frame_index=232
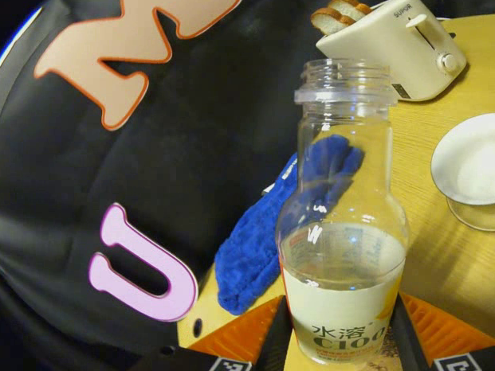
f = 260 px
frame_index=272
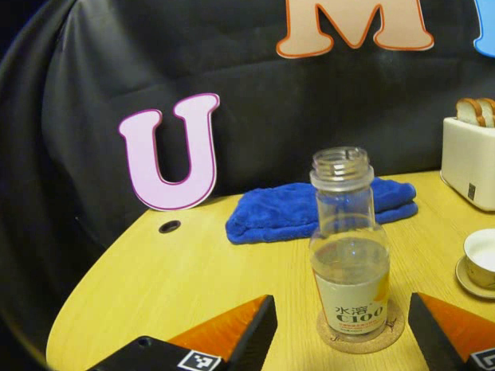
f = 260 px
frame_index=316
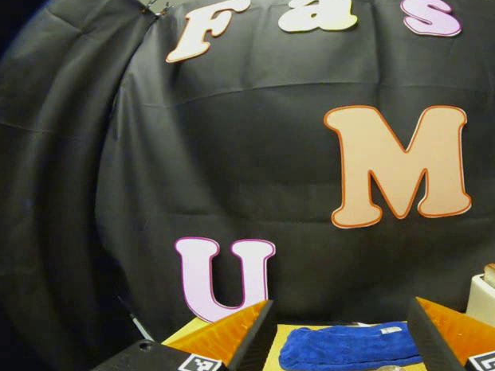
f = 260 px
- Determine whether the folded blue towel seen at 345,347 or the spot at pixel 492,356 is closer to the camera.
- the spot at pixel 492,356
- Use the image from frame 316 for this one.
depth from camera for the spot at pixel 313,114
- 57 cm
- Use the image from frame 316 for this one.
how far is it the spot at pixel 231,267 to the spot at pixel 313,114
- 47 cm
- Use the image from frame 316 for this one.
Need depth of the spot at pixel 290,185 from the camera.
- 58 cm
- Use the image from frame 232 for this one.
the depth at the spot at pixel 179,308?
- 53 cm
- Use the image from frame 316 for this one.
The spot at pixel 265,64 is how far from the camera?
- 63 cm
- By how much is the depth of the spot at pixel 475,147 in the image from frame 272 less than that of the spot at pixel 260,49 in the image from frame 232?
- 14 cm
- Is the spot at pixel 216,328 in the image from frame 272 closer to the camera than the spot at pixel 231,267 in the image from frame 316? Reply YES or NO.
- YES
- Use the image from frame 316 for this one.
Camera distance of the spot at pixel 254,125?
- 61 cm
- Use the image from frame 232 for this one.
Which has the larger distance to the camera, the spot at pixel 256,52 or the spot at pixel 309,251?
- the spot at pixel 256,52
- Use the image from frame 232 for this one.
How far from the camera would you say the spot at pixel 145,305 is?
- 54 cm
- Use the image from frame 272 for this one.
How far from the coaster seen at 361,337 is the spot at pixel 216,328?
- 14 cm
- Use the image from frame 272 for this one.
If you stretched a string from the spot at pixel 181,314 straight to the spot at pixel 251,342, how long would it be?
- 22 cm
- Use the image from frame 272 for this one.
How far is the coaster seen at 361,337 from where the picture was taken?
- 17 cm
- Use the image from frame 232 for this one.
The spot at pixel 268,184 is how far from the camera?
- 53 cm
